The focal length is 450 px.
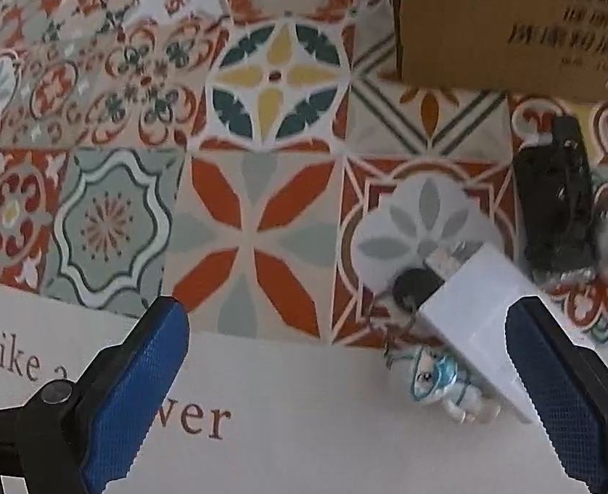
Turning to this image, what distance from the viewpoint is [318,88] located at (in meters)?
0.243

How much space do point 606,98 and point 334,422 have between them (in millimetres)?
225

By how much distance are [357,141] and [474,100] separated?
7.0cm

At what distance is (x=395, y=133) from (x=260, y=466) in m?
0.185

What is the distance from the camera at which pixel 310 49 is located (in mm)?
250

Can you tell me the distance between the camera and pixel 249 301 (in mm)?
221

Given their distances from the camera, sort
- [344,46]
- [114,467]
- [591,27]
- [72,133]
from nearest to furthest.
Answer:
[114,467] < [591,27] < [344,46] < [72,133]

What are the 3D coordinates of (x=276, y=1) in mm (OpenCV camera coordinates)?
(-22, -163, 266)

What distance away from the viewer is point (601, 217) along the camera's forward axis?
0.174 metres

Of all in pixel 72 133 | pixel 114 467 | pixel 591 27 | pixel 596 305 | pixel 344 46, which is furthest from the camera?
pixel 72 133

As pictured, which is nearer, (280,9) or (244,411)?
(244,411)

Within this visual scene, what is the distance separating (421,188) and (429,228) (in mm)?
21

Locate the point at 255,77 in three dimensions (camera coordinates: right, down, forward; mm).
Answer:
(-31, -101, 253)

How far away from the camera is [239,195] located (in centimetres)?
23.5

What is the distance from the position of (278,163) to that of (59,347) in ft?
0.563

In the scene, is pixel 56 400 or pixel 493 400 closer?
pixel 56 400

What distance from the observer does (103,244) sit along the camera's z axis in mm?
245

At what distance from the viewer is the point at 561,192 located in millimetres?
175

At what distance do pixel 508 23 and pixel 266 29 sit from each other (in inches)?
6.20

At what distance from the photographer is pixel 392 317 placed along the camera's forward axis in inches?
8.11

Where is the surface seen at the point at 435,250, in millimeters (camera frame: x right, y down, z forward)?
(58, 2, 193)

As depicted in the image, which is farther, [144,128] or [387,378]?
[144,128]

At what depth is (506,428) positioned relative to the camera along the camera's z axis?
18.3cm
